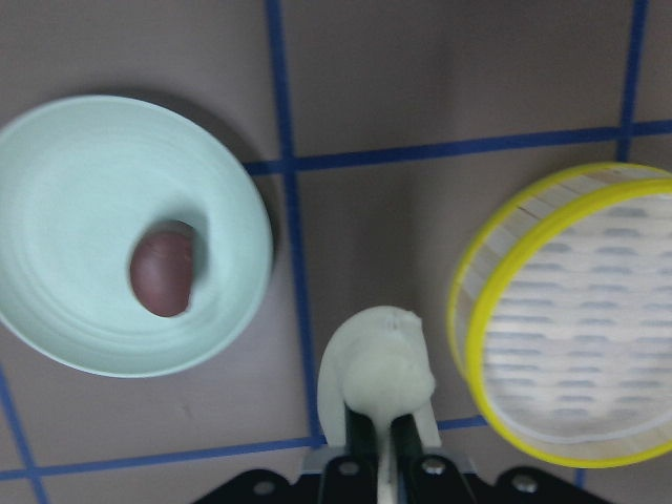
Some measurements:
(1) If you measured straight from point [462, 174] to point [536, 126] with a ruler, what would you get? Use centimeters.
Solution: 6.0 centimeters
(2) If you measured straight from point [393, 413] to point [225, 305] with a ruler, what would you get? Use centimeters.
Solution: 24.2 centimeters
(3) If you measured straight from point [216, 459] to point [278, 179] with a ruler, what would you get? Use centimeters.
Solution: 25.2 centimeters
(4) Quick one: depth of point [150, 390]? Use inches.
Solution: 15.5 inches
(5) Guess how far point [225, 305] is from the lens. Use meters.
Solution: 0.363 meters
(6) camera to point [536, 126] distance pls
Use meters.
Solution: 0.343 meters
